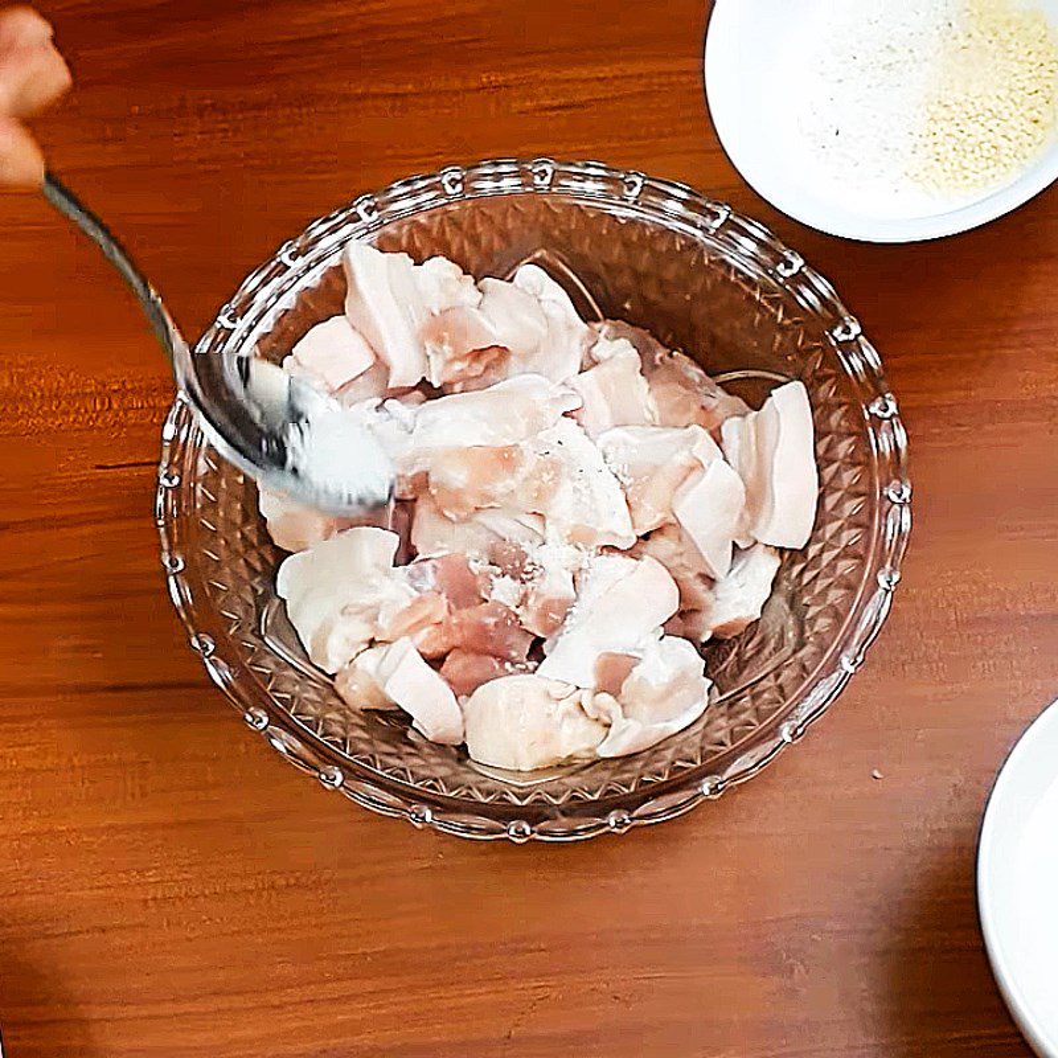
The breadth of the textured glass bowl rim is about 20.1 cm.
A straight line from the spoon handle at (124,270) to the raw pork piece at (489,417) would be 11.0 cm long.
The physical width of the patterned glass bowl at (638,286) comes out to 20.5 cm.
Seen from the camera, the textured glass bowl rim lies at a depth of 68.2 cm.
